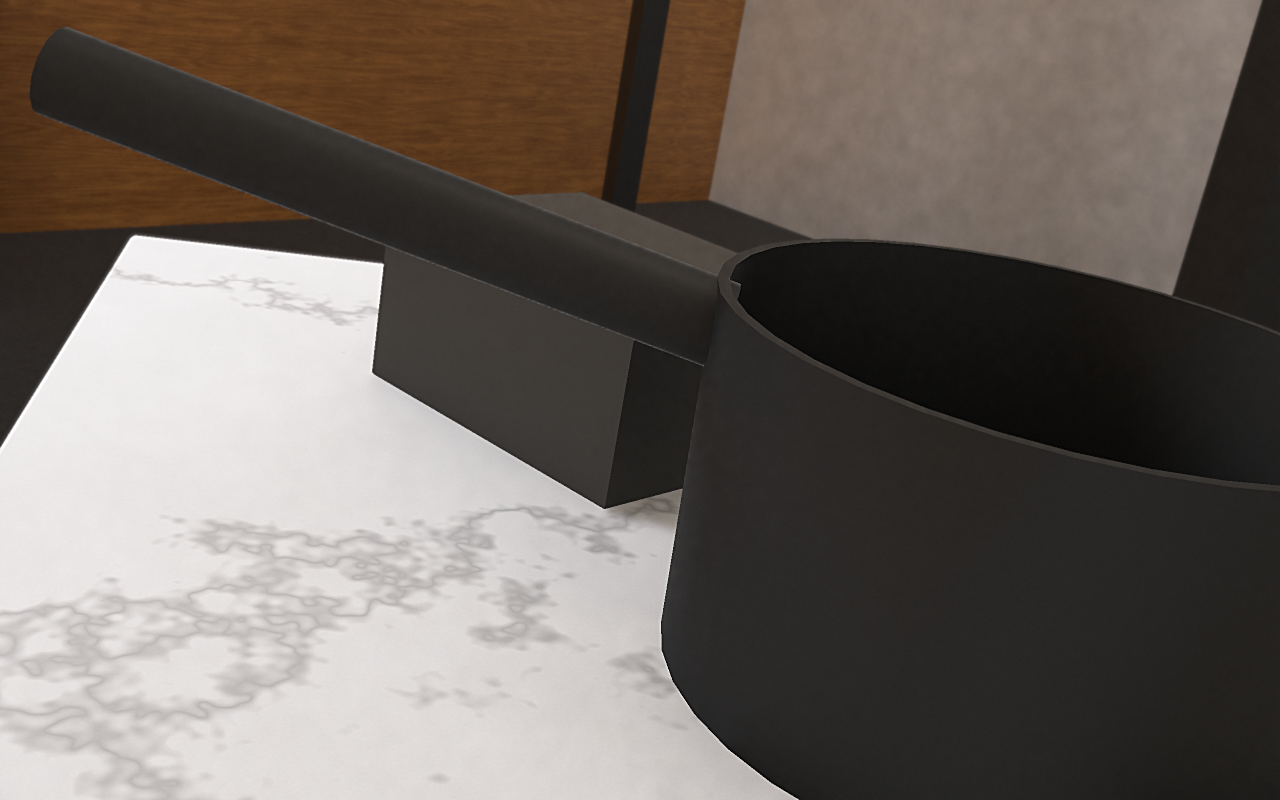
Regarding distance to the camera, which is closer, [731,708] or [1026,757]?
[1026,757]

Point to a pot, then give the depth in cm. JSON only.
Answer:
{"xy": [857, 505], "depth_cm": 29.1}

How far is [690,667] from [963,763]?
0.242ft

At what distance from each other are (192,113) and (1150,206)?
10.046ft

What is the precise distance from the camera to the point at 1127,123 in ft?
10.297

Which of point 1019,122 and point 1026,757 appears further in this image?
point 1019,122

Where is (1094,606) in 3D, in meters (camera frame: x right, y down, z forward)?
(0.087, 0.040, 0.276)

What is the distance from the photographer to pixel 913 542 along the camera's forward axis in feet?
0.935

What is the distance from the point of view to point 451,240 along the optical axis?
1.112ft

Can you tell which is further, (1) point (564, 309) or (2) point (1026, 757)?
(1) point (564, 309)

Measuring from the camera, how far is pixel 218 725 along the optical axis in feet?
1.003

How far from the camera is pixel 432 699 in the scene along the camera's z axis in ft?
1.077

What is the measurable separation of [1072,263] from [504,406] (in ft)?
9.861

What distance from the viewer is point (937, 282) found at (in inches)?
16.67

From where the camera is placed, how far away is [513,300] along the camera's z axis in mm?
456

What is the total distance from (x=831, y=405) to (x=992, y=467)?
0.035 metres

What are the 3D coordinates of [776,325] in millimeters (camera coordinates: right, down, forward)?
(38, -21, 399)

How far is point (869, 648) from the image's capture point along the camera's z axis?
0.970 feet
